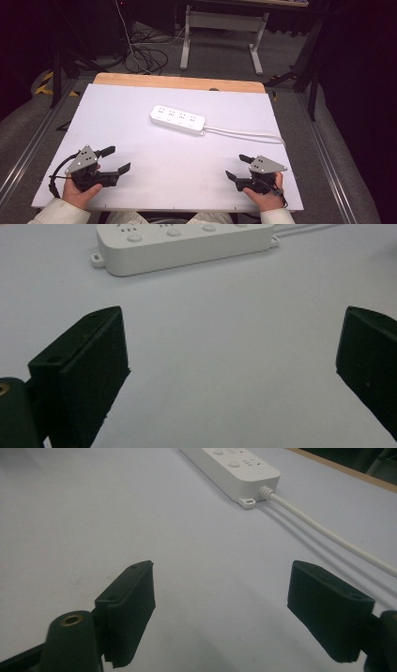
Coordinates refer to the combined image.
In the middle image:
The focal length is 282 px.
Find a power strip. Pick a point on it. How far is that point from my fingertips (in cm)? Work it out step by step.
Where the fingertips would meet: at (225, 323), depth ≈ 10.8 cm
Power strip: at (186, 239), depth ≈ 29.2 cm
Forward = object depth - fingertip depth = 29.2 - 10.8 = 18.4 cm
Right of the fingertips ≈ -3.3 cm
Down from the fingertips ≈ -9.6 cm
Total distance = √(forward² + right² + down²) = √(18.4² + (-3.3)² + (-9.6)²) = 21.0 cm
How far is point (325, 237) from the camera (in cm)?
40.3
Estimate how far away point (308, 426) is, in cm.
18.0
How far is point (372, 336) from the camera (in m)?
0.087
